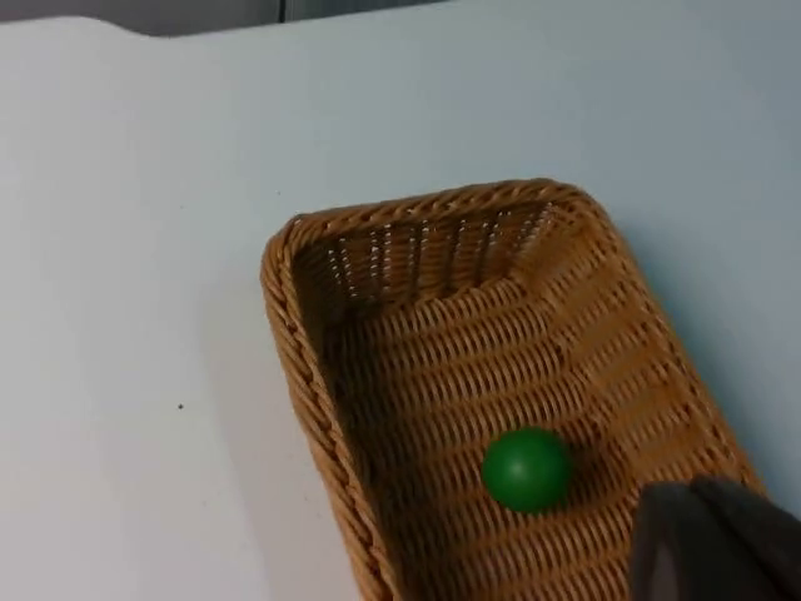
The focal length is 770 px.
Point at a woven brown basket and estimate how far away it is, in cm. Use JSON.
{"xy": [446, 319], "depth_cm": 44.3}
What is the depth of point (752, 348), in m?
0.491
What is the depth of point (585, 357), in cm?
43.4
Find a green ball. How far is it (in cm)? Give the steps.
Pixel: (527, 468)
Opposite edges: (482, 470), (571, 470)
Apparent span = 571 − 482 = 89 px
True span ≈ 4.3 cm
Depth = focal length × true span / apparent span = 770 × 4.3 / 89 = 37.2 cm
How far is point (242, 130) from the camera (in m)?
0.496
